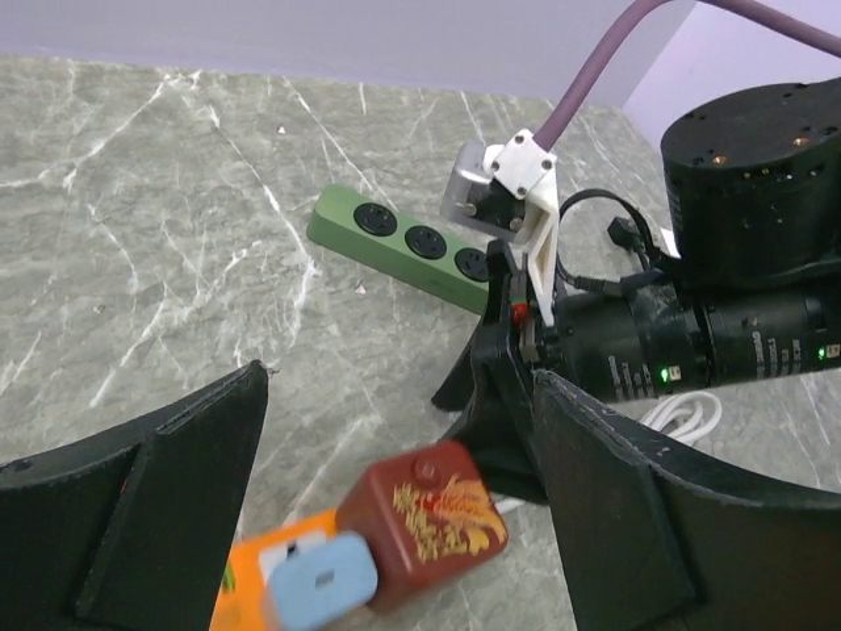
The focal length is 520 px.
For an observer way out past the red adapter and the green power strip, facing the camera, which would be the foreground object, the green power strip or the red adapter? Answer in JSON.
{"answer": "the green power strip"}
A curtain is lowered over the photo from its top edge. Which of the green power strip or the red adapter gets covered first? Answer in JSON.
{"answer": "the green power strip"}
